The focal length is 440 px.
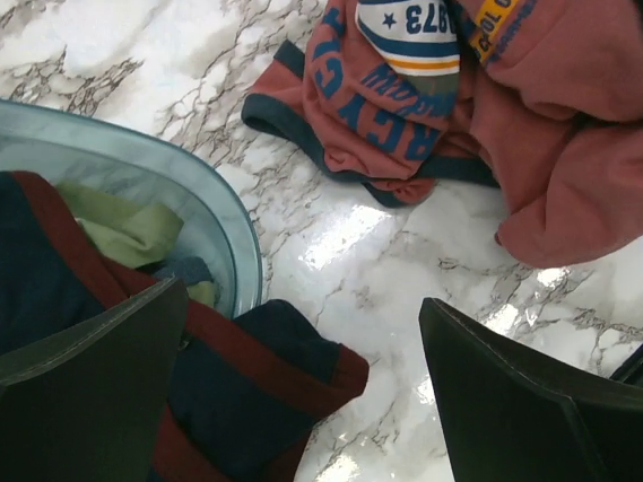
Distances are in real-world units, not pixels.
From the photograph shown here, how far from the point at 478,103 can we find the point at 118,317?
209 mm

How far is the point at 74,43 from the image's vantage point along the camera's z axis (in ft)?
1.071

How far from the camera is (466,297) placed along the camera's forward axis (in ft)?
0.967

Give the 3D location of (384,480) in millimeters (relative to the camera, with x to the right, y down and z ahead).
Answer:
(38, 146, 264)

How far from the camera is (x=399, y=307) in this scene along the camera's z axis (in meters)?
0.291

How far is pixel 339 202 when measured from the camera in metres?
0.306

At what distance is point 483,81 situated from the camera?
23.8 cm

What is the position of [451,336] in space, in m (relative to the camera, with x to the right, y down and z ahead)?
(0.034, 0.025, 0.114)

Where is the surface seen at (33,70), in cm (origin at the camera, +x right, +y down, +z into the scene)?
(-21.0, -12.4, 31.9)

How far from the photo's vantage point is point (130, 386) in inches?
4.29

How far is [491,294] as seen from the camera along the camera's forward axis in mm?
296

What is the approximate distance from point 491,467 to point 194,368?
139 mm

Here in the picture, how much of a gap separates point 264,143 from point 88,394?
0.808 feet

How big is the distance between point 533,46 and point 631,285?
7.80 inches

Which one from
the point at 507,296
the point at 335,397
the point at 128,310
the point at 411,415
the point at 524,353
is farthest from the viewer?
the point at 507,296

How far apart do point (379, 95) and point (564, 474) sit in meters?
0.222

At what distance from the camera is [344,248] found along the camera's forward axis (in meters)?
0.299

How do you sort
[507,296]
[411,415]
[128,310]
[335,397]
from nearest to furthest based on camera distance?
[128,310] < [335,397] < [411,415] < [507,296]

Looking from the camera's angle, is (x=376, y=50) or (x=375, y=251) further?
(x=375, y=251)

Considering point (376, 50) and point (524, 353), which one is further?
point (376, 50)

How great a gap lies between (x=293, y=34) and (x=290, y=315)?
0.223 metres

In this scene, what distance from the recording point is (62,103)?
0.314 m

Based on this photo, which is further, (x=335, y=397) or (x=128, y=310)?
(x=335, y=397)
